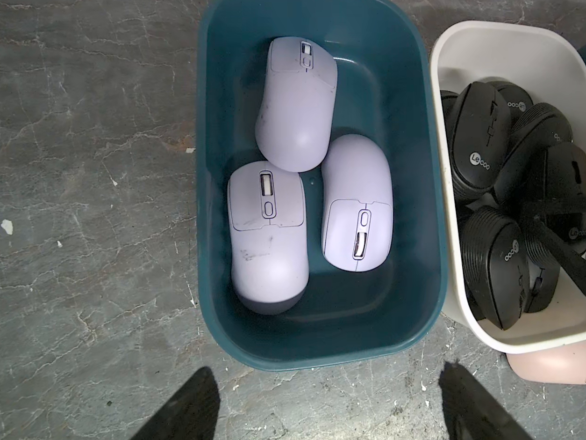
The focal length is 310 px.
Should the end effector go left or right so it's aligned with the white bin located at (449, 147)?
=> right
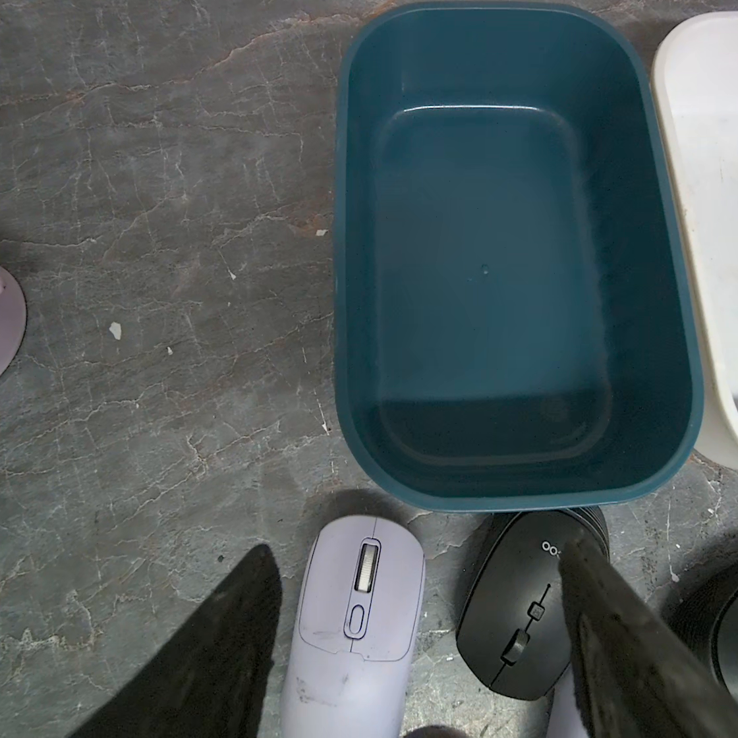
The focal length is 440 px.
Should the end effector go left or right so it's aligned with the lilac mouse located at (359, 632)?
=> left
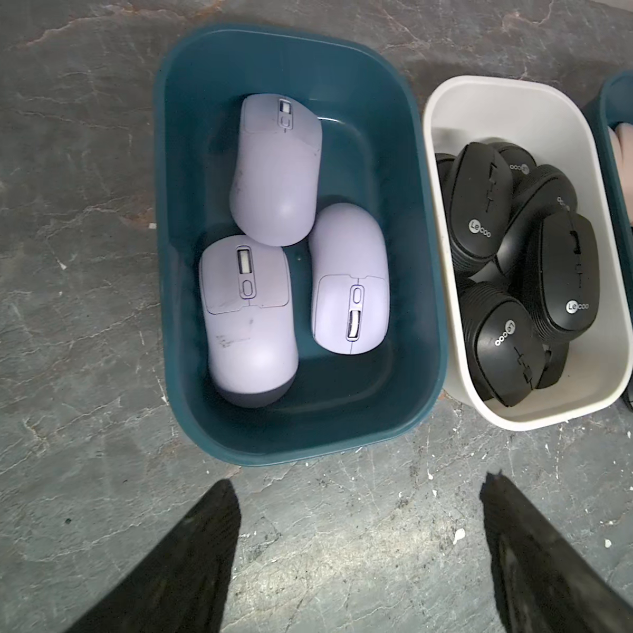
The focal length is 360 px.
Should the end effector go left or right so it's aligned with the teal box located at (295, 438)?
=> left
